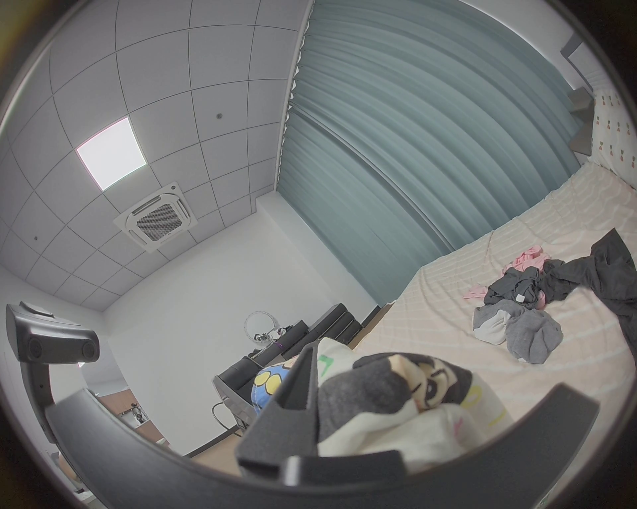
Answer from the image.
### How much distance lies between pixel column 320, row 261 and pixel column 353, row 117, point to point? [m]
2.07 m

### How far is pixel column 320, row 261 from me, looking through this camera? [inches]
111 in

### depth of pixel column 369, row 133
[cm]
137 cm

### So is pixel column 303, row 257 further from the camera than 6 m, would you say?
no

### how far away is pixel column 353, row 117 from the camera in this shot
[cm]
137 cm

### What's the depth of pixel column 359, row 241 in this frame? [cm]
230 cm

